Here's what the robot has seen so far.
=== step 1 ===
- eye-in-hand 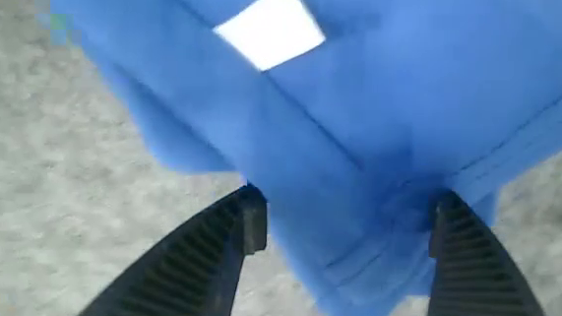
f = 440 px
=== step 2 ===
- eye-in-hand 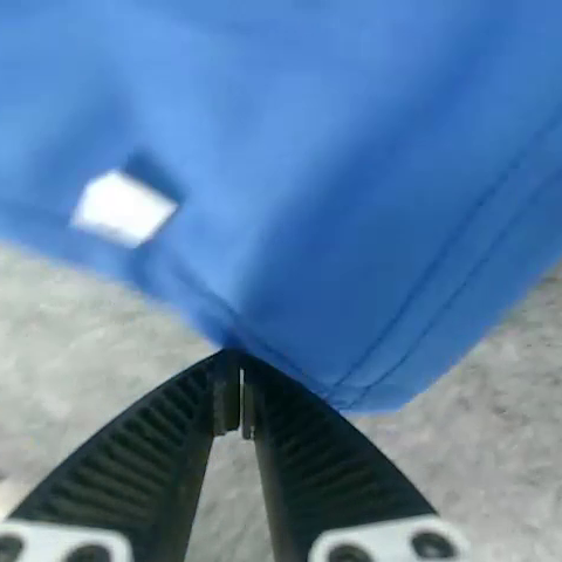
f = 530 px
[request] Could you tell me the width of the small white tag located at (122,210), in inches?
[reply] 0.7 inches.
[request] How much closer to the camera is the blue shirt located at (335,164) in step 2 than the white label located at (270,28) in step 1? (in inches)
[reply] 1.1 inches.
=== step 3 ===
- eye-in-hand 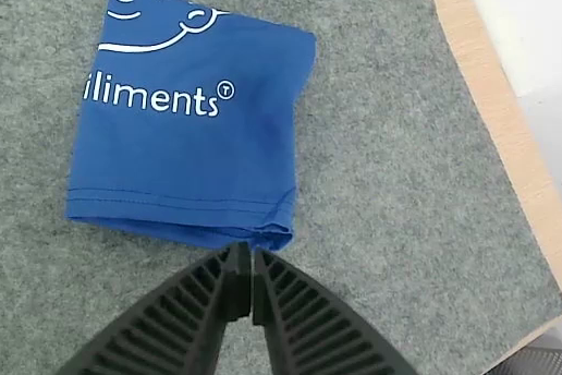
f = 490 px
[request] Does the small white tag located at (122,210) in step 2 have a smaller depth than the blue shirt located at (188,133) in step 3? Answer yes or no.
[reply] Yes.
